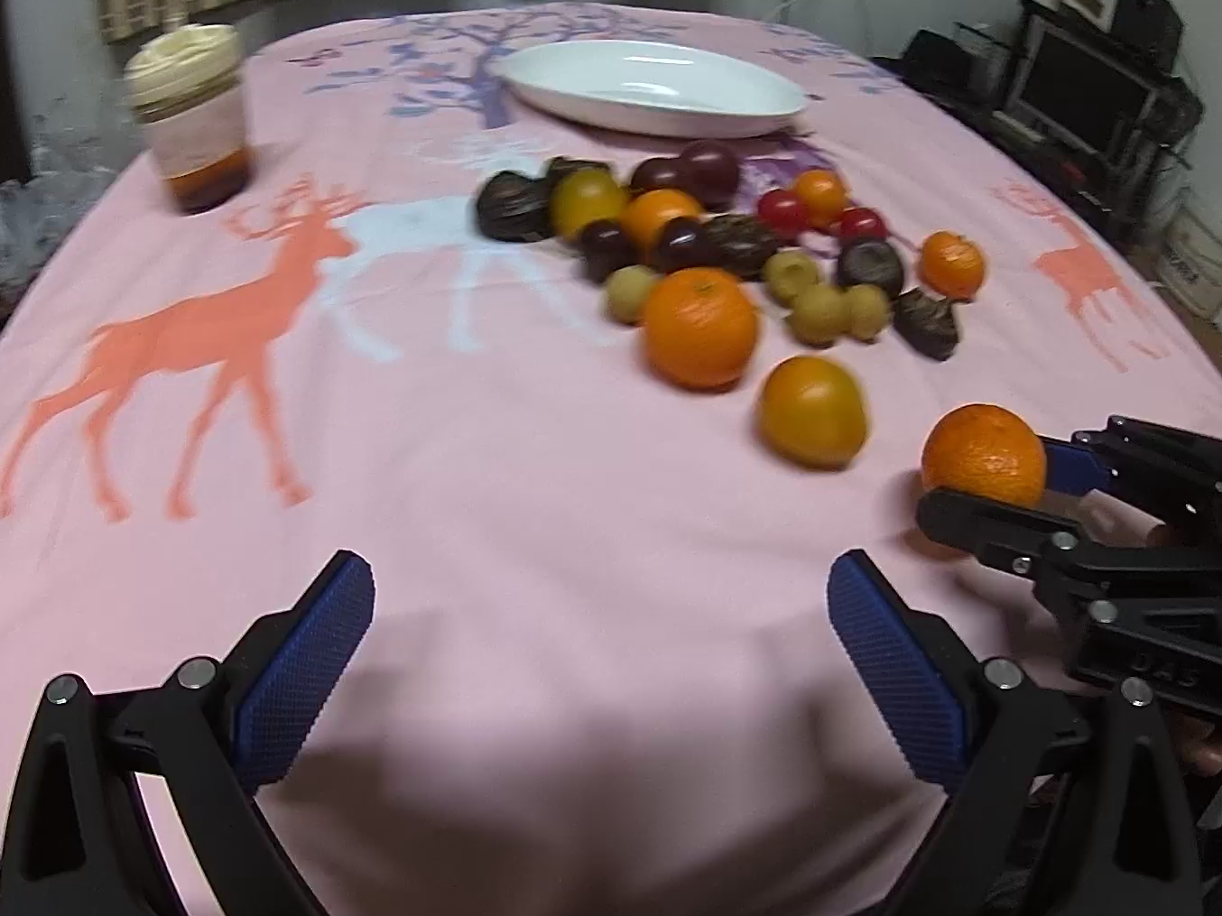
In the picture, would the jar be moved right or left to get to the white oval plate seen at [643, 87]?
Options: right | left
right
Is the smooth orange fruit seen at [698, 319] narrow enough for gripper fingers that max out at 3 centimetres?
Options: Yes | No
No
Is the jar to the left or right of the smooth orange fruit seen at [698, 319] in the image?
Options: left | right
left
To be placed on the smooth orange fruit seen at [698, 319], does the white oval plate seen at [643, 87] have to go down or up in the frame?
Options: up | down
down
